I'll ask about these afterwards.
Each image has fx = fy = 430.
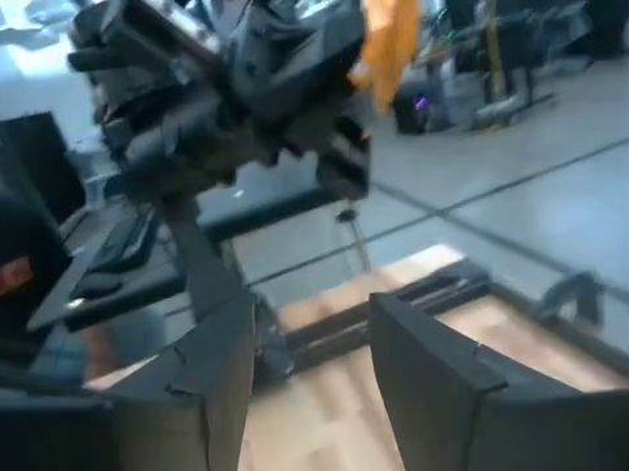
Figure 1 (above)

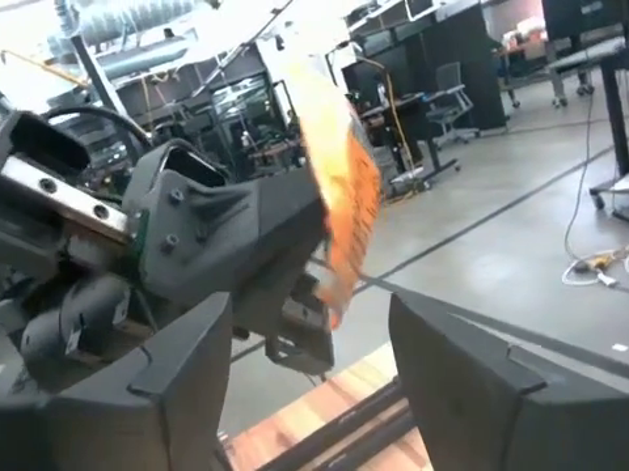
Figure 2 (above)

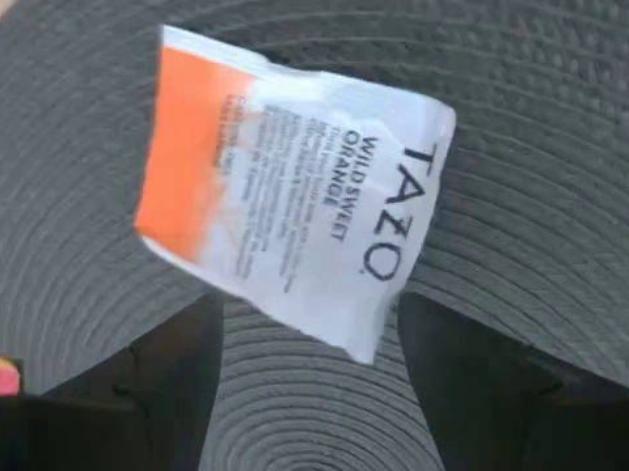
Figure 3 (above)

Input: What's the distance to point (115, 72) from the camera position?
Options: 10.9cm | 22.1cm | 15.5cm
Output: 10.9cm
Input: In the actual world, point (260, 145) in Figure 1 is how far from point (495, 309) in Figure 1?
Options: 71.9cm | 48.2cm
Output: 48.2cm
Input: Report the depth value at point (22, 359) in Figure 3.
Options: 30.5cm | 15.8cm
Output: 15.8cm
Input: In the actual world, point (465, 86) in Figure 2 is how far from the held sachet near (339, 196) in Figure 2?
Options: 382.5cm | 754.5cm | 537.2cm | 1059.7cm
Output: 537.2cm
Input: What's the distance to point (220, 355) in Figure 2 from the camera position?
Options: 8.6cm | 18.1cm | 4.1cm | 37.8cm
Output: 8.6cm
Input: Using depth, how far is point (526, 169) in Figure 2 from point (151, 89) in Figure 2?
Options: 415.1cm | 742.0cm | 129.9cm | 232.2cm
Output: 415.1cm
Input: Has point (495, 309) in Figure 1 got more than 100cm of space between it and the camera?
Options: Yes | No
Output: No
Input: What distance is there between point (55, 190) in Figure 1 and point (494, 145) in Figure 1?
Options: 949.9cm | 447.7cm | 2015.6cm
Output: 447.7cm
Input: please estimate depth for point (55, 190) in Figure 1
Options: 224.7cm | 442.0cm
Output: 442.0cm
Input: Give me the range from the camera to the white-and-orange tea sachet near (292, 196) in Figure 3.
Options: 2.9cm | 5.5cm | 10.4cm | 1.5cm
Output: 10.4cm
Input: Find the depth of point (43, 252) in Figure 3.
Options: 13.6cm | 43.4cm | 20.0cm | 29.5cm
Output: 13.6cm
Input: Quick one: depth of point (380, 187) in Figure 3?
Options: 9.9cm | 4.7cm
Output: 9.9cm
